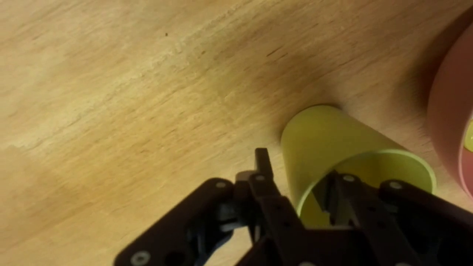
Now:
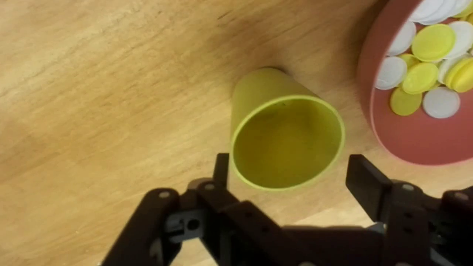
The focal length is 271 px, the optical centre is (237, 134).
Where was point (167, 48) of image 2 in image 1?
[210, 90]
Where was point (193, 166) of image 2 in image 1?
hidden
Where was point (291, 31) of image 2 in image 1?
[348, 65]
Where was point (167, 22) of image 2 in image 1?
[211, 63]
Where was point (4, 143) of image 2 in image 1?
[36, 195]
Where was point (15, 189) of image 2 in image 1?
[45, 241]
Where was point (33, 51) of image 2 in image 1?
[70, 100]
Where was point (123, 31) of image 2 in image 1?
[164, 75]
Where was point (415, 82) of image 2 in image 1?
out of view
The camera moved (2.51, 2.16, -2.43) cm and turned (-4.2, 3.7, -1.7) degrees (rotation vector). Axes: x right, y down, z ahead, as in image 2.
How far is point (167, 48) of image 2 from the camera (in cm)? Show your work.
Same point in image 1: (210, 90)
Lens distortion: small
Without the rotation = (210, 90) rotated by (4.2, -3.7, 1.7) degrees = (193, 68)
Disparity in x = 193 − 167 = 26 px
Pixels from centre = 193 − 237 = -44 px
Depth = (focal length × move right − pixels from centre × move ahead) ÷ disparity = (271 × 2.51 − (-44) × (-2.43)) ÷ 26 = (680.21 − 106.92) ÷ 26 = 573.29 ÷ 26 = 22.0 cm
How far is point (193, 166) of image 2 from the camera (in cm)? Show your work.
Same point in image 1: hidden, so can't triangulate
Estimated depth ≈ 28.4 cm
